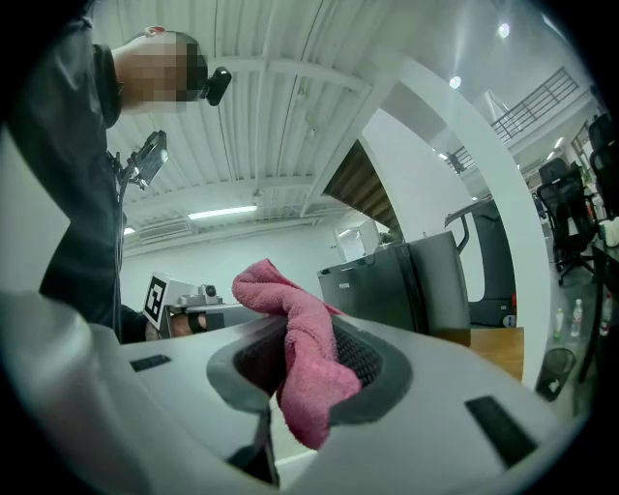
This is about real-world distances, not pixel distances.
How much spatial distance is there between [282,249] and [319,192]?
5.822ft

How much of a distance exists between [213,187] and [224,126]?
109.0cm

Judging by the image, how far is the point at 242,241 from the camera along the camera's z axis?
11.732 ft

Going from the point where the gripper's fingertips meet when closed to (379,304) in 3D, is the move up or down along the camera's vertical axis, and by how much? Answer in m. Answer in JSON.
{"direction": "down", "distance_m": 0.099}

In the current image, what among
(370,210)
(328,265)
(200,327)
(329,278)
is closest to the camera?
(200,327)

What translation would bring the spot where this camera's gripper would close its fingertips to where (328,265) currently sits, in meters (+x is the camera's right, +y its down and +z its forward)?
(0.619, 0.513, 3.958)

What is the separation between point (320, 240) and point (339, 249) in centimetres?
66.9

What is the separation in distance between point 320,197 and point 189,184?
2486 millimetres

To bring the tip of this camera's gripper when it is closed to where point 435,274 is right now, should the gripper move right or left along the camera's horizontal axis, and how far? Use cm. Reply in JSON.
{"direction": "right", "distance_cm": 28.6}

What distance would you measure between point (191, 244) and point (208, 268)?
2.580 feet

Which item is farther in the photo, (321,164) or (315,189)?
(315,189)

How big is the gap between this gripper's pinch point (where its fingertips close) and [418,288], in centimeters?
30.4

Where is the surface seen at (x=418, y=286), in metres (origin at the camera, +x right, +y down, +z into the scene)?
(0.247, 0.091, 0.271)

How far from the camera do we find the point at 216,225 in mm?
3443

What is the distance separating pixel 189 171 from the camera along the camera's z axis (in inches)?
65.28

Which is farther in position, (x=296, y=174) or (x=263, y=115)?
(x=296, y=174)

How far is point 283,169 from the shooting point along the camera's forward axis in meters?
2.296

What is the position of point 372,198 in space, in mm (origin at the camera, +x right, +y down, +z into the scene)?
(1348, -953, 2754)

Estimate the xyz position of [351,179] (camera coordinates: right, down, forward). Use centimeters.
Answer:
(85.7, -126.2, 258.6)

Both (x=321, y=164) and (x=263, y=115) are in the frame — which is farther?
(x=321, y=164)

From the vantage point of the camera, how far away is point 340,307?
0.510 m

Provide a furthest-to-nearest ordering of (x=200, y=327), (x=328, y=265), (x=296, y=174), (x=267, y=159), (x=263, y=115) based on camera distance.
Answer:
(x=328, y=265)
(x=296, y=174)
(x=267, y=159)
(x=263, y=115)
(x=200, y=327)

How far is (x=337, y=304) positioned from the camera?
53.5cm

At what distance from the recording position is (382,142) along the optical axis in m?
1.618

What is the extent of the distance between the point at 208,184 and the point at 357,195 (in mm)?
2803

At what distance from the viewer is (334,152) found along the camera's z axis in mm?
1814

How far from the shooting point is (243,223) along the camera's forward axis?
11.722 ft
